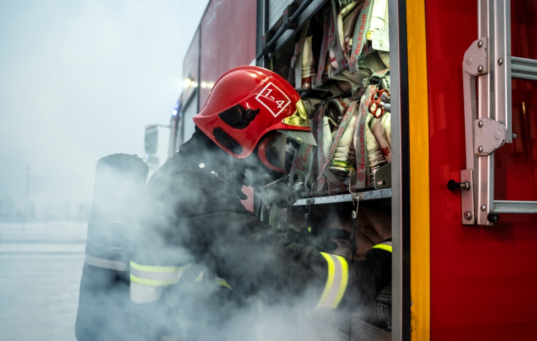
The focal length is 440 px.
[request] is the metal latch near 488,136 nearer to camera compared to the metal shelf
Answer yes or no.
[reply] yes
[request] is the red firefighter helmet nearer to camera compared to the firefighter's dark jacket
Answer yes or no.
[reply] no
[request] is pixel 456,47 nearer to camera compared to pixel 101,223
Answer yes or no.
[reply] yes
